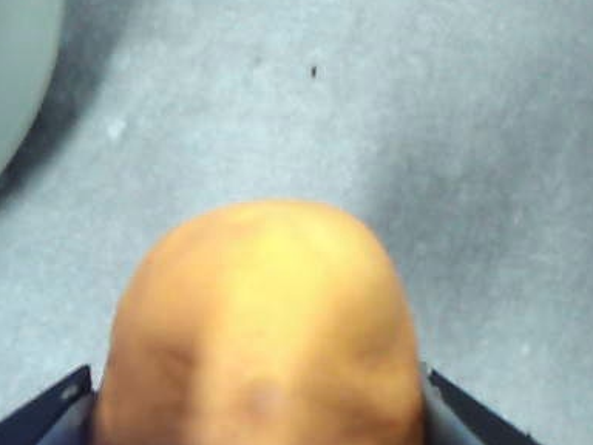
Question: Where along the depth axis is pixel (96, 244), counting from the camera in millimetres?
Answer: about 289 mm

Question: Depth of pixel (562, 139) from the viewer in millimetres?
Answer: about 279 mm

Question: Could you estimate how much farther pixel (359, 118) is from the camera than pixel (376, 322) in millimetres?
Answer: about 179 mm

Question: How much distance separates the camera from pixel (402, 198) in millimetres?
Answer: about 282 mm

